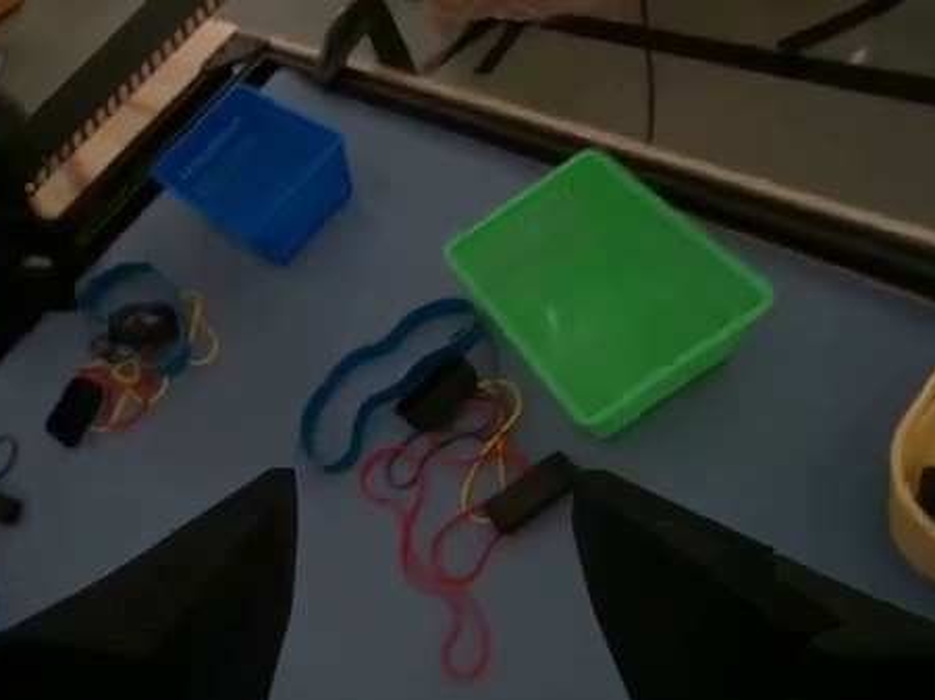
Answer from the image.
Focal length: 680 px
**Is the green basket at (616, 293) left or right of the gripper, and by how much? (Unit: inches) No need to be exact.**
Right: 5 in.

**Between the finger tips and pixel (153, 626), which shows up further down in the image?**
Pixel (153, 626).

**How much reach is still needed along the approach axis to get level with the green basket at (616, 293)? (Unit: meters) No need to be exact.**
0.31 m.

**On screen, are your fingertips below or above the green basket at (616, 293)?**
Below.

